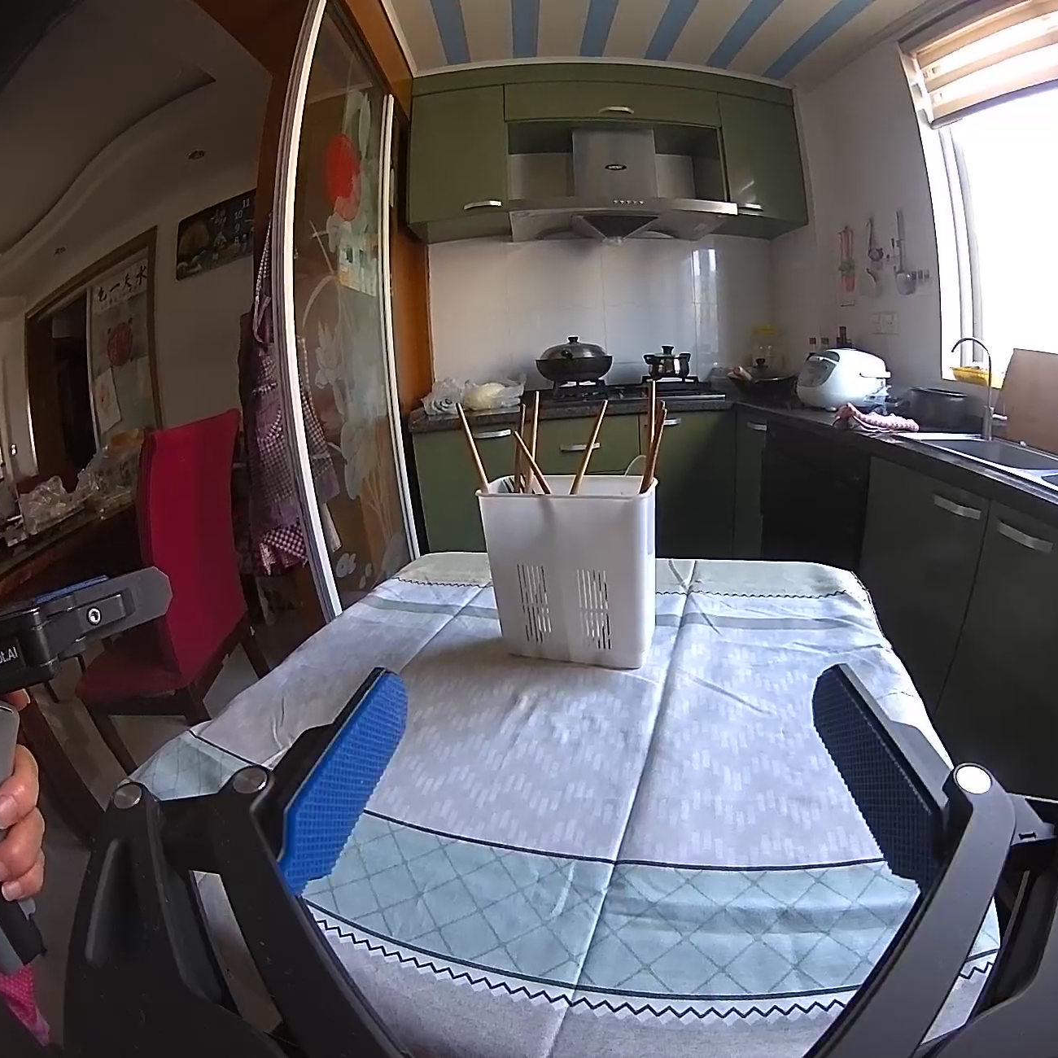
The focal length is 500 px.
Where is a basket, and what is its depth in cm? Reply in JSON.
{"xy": [574, 574], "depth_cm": 40.1}
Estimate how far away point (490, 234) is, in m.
1.971
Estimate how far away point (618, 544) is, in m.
0.381
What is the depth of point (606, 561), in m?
0.389
